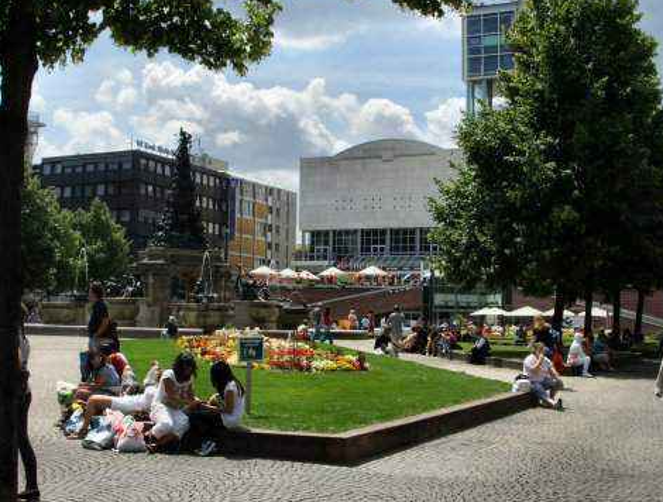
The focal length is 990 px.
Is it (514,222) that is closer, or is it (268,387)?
(268,387)

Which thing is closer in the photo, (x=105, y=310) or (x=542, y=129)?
(x=105, y=310)

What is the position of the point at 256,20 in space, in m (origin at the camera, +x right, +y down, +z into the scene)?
(-0.74, -2.26, 9.67)

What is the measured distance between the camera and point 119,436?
463 inches

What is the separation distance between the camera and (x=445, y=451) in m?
12.4

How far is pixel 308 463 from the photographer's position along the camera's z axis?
11167 millimetres

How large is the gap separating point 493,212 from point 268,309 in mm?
13503

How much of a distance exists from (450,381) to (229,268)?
93.9ft

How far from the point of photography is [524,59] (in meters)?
35.7

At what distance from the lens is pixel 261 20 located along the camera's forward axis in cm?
968

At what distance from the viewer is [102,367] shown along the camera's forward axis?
13798 millimetres

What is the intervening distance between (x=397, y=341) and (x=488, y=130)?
26.5 feet

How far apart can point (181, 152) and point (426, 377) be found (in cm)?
3111

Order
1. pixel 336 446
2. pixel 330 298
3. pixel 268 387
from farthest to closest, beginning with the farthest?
pixel 330 298 → pixel 268 387 → pixel 336 446

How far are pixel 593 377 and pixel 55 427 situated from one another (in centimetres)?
1778

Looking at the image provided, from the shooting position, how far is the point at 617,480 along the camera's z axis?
418 inches

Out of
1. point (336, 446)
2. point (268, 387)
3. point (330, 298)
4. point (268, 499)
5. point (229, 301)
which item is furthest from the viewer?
point (330, 298)

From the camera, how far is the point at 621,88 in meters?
34.2

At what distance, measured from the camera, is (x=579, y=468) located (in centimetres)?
1136

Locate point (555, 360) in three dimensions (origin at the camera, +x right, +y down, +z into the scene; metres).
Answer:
(5.83, 2.85, 26.05)

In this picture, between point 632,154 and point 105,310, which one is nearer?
point 105,310

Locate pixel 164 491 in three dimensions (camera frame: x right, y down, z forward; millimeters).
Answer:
(-1573, 2263, 9292)

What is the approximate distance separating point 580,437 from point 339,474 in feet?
16.8
